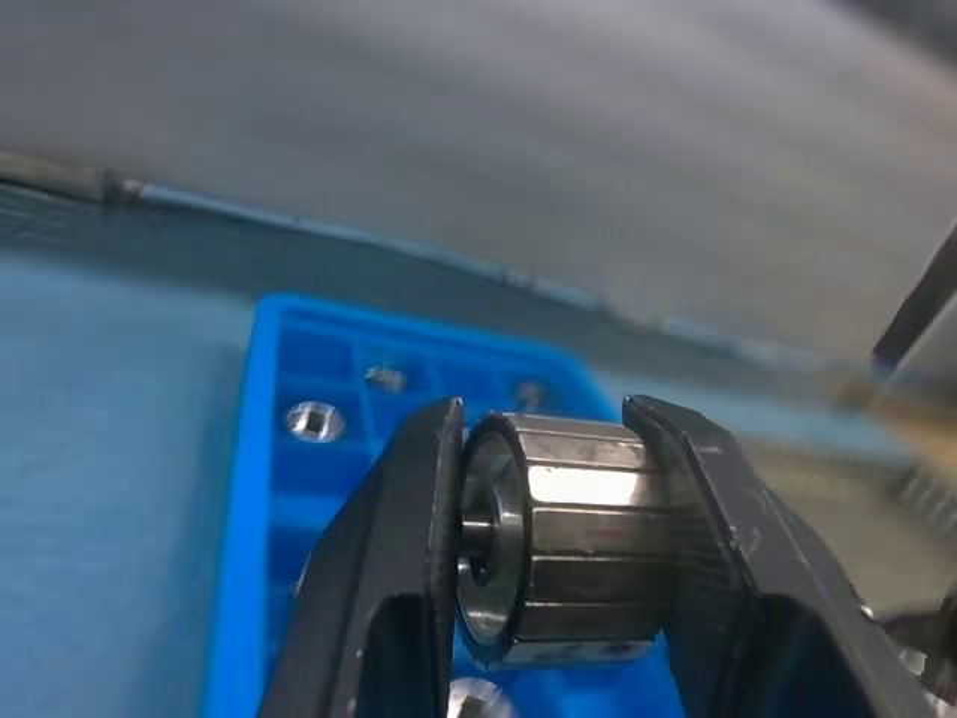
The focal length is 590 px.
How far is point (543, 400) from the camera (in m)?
0.41
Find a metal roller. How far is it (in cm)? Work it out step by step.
Pixel: (562, 557)
Edge pixels: (565, 419), (565, 661)
Size in the image = 661 - 419 = 242 px
Real size ~ 3.2 cm
Depth = focal length * real size / size in the image = 590 * 3.2 / 242 = 7.8 cm
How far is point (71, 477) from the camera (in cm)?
26.0
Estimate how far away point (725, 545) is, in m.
0.06
